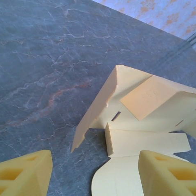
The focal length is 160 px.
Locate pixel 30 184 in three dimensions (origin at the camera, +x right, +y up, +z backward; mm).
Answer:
(-28, -36, -65)

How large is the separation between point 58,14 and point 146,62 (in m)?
0.228

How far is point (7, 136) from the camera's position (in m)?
0.161

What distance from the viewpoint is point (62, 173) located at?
17.3 cm

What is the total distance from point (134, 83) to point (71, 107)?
3.84 inches

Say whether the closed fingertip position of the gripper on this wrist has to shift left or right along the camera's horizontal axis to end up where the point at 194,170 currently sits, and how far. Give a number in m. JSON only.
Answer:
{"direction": "right", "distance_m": 0.043}

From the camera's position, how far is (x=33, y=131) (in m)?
0.177

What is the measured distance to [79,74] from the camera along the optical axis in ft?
0.839

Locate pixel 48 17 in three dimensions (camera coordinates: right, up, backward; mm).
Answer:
(-87, 141, -279)

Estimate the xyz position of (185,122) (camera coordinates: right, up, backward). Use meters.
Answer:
(0.155, -0.044, -0.289)

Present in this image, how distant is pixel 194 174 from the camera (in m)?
0.068

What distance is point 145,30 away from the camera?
0.489 m

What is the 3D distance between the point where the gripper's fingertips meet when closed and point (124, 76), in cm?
8.4

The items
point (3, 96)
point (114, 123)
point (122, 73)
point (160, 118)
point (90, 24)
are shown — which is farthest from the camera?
point (90, 24)

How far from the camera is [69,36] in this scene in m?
0.286

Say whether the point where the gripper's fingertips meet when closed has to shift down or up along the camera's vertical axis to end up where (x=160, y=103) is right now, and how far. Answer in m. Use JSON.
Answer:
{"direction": "up", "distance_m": 0.030}

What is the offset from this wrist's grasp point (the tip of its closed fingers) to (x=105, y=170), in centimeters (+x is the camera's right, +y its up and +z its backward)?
(1.1, -5.7, -10.8)

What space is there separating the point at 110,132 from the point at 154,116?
69 mm

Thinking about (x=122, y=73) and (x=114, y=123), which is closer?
(x=122, y=73)

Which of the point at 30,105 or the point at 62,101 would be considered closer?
the point at 30,105

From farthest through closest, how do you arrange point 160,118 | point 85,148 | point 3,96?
point 160,118 → point 85,148 → point 3,96

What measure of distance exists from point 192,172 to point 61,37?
0.873 feet

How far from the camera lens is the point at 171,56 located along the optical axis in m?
0.505

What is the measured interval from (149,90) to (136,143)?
4.50 inches

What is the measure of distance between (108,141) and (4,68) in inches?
6.37

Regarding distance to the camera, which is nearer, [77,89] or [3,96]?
[3,96]

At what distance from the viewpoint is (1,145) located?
0.154 m
